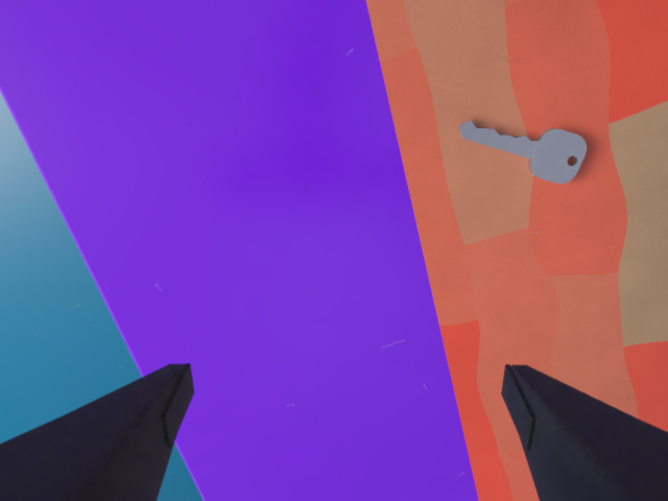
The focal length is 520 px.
Between the spot at column 281, row 410 and the spot at column 572, row 73, what's closest to the camera?

The spot at column 572, row 73

Tell me if the key seen at column 539, row 151 is farther away than the spot at column 666, row 400. Yes or no?

No

Estimate how far from the lens the spot at column 171, row 21 is.

Approximately 0.183 meters

Estimate the camera's range to the spot at column 110, row 241.

Approximately 0.209 meters

Relative to the camera, is the spot at column 411, row 363 farther off than the spot at column 481, row 45? Yes or no?

Yes

